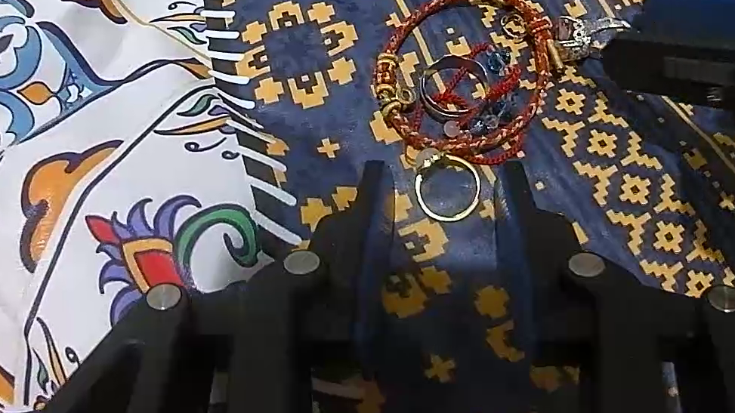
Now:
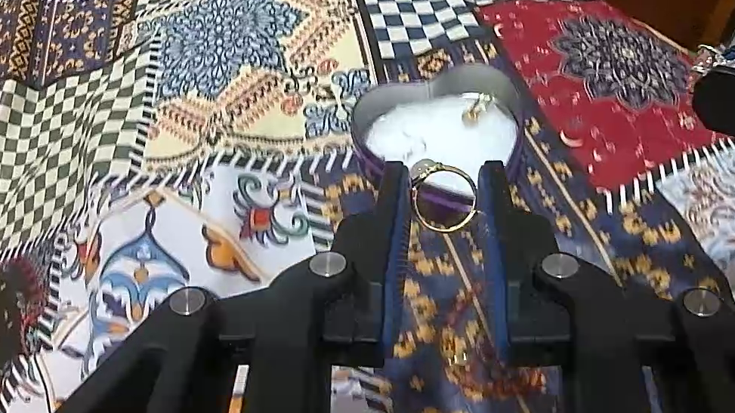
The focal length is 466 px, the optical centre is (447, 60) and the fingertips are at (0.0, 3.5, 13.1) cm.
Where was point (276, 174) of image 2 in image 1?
out of view
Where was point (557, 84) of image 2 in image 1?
out of view
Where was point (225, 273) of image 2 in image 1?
[79, 5]
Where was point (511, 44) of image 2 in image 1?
out of view
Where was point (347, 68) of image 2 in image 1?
out of view
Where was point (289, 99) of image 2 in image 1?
out of view
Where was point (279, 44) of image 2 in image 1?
out of view
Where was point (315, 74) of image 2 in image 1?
out of view
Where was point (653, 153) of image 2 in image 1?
out of view
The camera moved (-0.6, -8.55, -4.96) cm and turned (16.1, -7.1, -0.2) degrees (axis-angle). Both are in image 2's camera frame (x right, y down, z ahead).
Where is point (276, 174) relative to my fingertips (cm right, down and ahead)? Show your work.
Same point in image 1: out of view, so can't triangulate
Depth by eye ≈ 25.8 cm
Right of the camera ≈ -10.2 cm
Down from the camera ≈ 6.8 cm
From the fingertips = (right, down, depth) - fingertips = (-10.2, 6.8, 25.8) - (0.0, 3.5, 13.1) = (-10.2, 3.3, 12.7) cm
Between the fingers? no
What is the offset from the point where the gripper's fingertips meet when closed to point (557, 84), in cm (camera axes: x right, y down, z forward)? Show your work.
Same point in image 1: out of view, so can't triangulate
Depth by eye ≈ 32.3 cm
Right of the camera ≈ 7.8 cm
Down from the camera ≈ 1.7 cm
From the fingertips = (right, down, depth) - fingertips = (7.8, 1.7, 32.3) - (0.0, 3.5, 13.1) = (7.8, -1.8, 19.2) cm
Between the fingers? no
